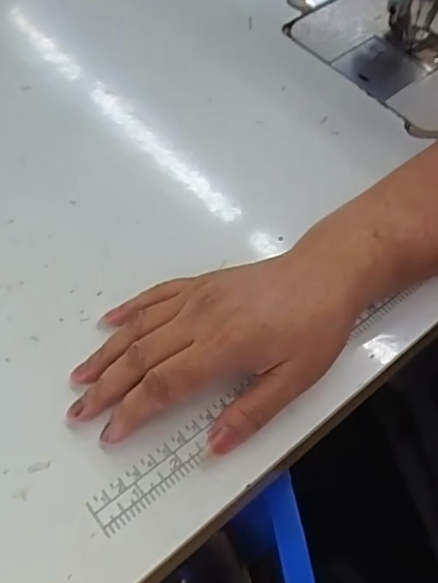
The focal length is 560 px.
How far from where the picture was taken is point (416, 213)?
311 mm

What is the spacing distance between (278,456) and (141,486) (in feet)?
0.245

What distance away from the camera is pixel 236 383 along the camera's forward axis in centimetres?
32.8

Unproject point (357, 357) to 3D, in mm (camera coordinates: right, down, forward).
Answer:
(83, 40, 330)

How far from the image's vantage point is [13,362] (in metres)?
0.350

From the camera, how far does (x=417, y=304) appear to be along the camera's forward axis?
34.6cm

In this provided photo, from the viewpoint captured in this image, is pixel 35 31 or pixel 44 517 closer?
pixel 44 517

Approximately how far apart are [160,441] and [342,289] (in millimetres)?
131

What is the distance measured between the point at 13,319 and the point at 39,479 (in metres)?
0.105

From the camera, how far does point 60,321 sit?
363 mm

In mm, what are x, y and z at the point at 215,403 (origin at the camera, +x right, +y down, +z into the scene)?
(-2, 65, 325)

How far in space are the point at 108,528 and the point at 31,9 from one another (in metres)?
0.694

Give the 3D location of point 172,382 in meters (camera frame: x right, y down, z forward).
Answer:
(-0.024, 0.047, 0.295)

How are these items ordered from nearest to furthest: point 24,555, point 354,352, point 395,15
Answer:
point 24,555 < point 354,352 < point 395,15

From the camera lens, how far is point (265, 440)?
1.012ft

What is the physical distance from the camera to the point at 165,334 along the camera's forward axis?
312 millimetres

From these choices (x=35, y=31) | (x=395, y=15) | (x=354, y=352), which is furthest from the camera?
(x=35, y=31)

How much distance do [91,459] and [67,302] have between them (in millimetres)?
104

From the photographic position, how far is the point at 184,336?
307mm

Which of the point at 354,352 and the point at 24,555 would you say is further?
the point at 354,352

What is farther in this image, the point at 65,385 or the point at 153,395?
the point at 65,385

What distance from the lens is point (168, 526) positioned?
292 millimetres

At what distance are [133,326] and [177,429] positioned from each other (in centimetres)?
6.3
